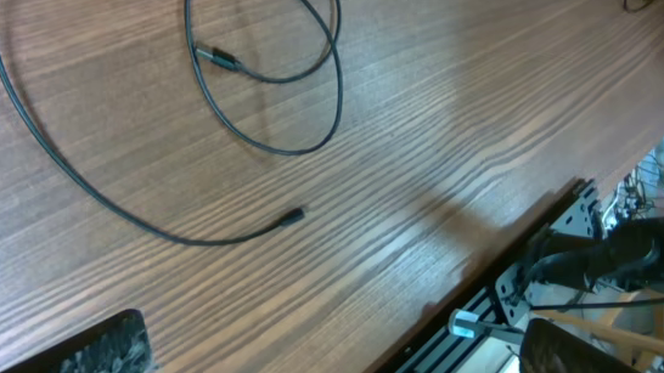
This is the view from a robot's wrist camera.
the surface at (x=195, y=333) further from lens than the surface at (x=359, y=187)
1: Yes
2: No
2

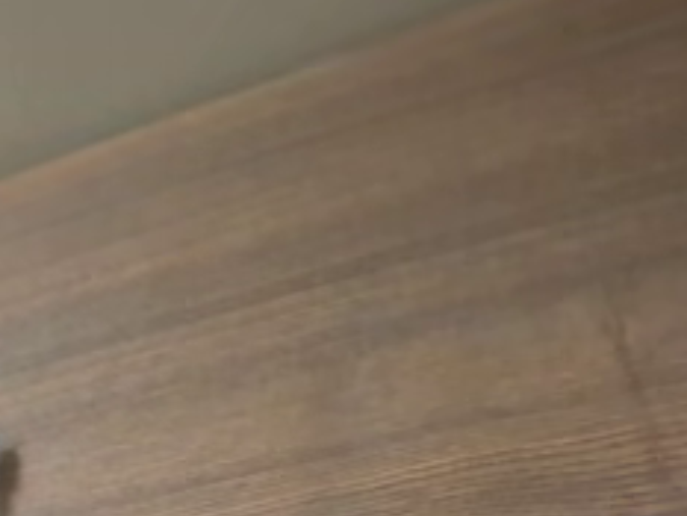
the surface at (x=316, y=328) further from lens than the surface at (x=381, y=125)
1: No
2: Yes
1

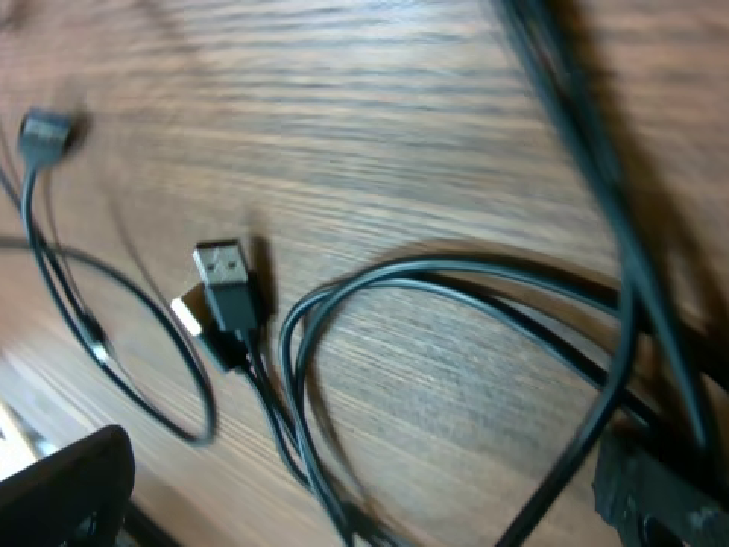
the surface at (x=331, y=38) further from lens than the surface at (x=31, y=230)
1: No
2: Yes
1

